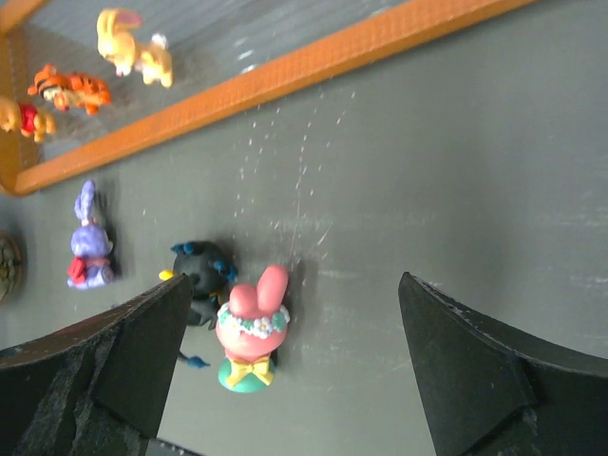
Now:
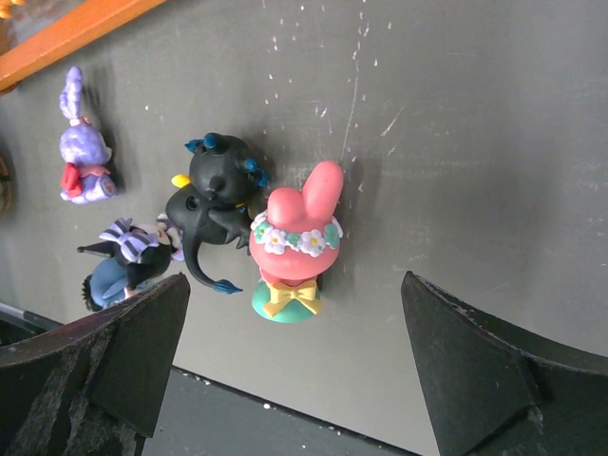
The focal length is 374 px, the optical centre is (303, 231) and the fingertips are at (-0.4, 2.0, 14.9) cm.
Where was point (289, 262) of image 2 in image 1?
[244, 343]
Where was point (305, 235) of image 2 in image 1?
[256, 321]
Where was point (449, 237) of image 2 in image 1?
[369, 323]
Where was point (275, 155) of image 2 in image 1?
[241, 255]
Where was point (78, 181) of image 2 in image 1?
[83, 271]
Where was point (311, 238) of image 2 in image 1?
[261, 324]
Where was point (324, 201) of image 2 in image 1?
[272, 295]
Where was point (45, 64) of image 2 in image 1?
[66, 177]
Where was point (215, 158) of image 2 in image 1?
[192, 259]
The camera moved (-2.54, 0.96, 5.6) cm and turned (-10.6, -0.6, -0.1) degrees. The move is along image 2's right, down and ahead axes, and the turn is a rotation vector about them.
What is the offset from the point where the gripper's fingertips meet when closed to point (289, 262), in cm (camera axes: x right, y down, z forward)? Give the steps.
Match in image 1: (244, 343)
Lens distortion: small
Without the rotation = (244, 343) rotated by (10.6, 0.6, 0.1) degrees = (250, 271)
Shift in x = 250 - 289 = -39 px
Pixels from centre = 250 - 303 = -53 px
Depth = (focal length · move right - pixels from centre · move ahead) / shift = (374 · (-2.54) - (-53) · 5.6) / (-39) = (-949.96 - (-296.8)) / (-39) = -653.16 / (-39) = 16.7 cm
Right of the camera = (x - centre x) · depth / focal length = (289 - 303) · 16.7 / 374 = -0.6 cm
Down from the camera = (y - centre y) · depth / focal length = (262 - 231) · 16.7 / 374 = 1.4 cm
From the fingertips = (right, down, depth) - fingertips = (-0.6, 1.4, 16.7) - (-0.4, 2.0, 14.9) = (-0.2, -0.6, 1.8) cm
Between the fingers? no
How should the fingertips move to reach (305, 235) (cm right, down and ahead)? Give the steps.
Match in image 1: (256, 321)
Lens distortion: small
Without the rotation = (256, 321) rotated by (10.6, 0.6, 0.1) degrees = (261, 250)
Shift in x = 261 - 305 = -44 px
Pixels from centre = 261 - 303 = -42 px
Depth = (focal length · move right - pixels from centre · move ahead) / shift = (374 · (-2.54) - (-42) · 5.6) / (-44) = (-949.96 - (-235.2)) / (-44) = -714.76 / (-44) = 16.2 cm
Right of the camera = (x - centre x) · depth / focal length = (305 - 303) · 16.2 / 374 = 0.1 cm
Down from the camera = (y - centre y) · depth / focal length = (235 - 231) · 16.2 / 374 = 0.2 cm
From the fingertips = (right, down, depth) - fingertips = (0.1, 0.2, 16.2) - (-0.4, 2.0, 14.9) = (0.5, -1.8, 1.3) cm
Between the fingers? no
